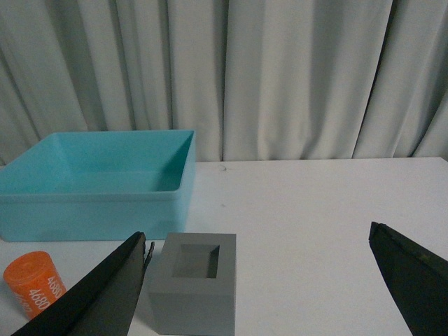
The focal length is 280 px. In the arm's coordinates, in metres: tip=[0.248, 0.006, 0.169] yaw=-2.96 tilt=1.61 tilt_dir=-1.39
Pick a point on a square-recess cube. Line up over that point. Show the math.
Square-recess cube: pixel (192, 285)
Where the gripper would land: below the picture
Offset right in the picture ≈ -0.045 m
Offset up in the picture ≈ 0.125 m
Picture right, in the arm's axes = (cos(yaw), sin(yaw)) = (cos(-2.96), sin(-2.96)) = (-0.984, -0.181)
Picture up, in the arm's axes = (-sin(yaw), cos(yaw)) = (0.181, -0.984)
Move = offset right · picture right + offset up · picture up = -0.045 · (-0.984, -0.181) + 0.125 · (0.181, -0.984) = (0.067, -0.115) m
New position = tip + move = (0.248, 0.006) + (0.067, -0.115) = (0.315, -0.109) m
Length of the move = √(0.067² + (-0.115)²) = 0.133 m
Lined up before the move (within 0.02 m)? 0.133 ≥ 0.02, so no
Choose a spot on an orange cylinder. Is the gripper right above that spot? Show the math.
Orange cylinder: pixel (31, 276)
Where the gripper would land: below the picture
Offset right in the picture ≈ -0.226 m
Offset up in the picture ≈ 0.139 m
Picture right, in the arm's axes = (cos(yaw), sin(yaw)) = (cos(-2.96), sin(-2.96)) = (-0.984, -0.181)
Picture up, in the arm's axes = (-sin(yaw), cos(yaw)) = (0.181, -0.984)
Move = offset right · picture right + offset up · picture up = -0.226 · (-0.984, -0.181) + 0.139 · (0.181, -0.984) = (0.248, -0.096) m
New position = tip + move = (0.248, 0.006) + (0.248, -0.096) = (0.496, -0.090) m
Length of the move = √(0.248² + (-0.096)²) = 0.266 m
Lined up (within 0.02 m)? 0.266 ≥ 0.02, so no
